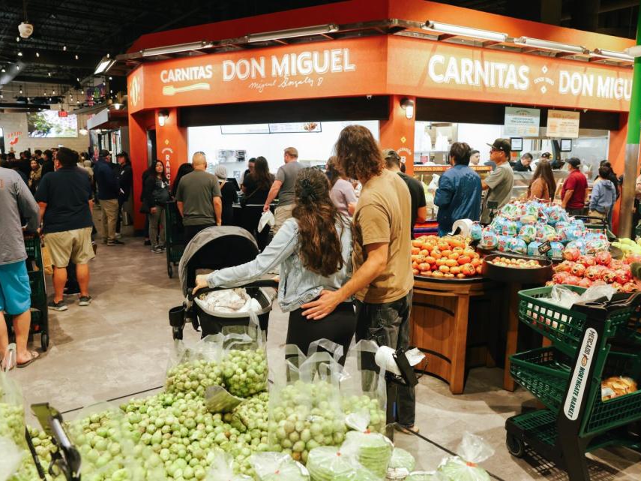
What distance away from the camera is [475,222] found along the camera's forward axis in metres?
4.83

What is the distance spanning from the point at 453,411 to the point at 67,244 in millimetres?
4290

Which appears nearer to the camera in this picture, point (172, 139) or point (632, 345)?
point (632, 345)

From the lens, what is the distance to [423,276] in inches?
157

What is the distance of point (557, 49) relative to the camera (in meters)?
8.78

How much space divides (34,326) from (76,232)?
120 centimetres

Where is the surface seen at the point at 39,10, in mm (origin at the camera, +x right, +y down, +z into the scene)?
(-9229, -7530, 16789)

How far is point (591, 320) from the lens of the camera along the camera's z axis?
8.12 feet

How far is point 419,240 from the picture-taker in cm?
451

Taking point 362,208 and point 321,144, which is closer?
point 362,208

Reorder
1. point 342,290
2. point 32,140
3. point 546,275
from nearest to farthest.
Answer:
point 342,290
point 546,275
point 32,140

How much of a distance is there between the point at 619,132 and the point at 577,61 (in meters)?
2.38

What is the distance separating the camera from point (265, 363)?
2179 mm

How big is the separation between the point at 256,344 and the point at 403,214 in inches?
46.6

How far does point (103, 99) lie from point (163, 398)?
76.0ft

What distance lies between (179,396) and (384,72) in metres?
6.61

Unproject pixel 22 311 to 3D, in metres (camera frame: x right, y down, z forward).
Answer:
(-2.47, 0.59, 4.23)

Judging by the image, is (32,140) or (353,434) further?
(32,140)

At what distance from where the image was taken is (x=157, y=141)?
10.0 m

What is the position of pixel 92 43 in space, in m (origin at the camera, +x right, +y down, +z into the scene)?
(-10.14, -8.74, 22.80)

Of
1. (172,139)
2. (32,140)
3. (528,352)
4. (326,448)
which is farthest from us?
(32,140)

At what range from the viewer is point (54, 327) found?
536 cm

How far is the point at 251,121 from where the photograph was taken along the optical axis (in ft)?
29.7
